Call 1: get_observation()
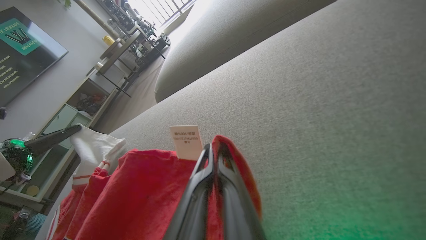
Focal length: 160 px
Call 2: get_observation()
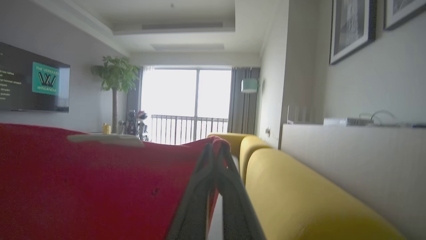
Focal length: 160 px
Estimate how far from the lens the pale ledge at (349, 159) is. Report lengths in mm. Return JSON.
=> {"answer_mm": 611}
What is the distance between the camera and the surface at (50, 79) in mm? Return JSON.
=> {"answer_mm": 1948}
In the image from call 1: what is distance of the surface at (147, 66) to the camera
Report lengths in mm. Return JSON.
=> {"answer_mm": 2470}
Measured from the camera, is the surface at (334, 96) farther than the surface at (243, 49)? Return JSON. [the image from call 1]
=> {"answer": false}
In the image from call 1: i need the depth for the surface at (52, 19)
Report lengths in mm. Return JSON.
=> {"answer_mm": 2032}
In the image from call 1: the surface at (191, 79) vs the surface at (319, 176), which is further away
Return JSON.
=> {"answer": "surface at (191, 79)"}
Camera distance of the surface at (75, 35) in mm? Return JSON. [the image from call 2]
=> {"answer_mm": 2235}
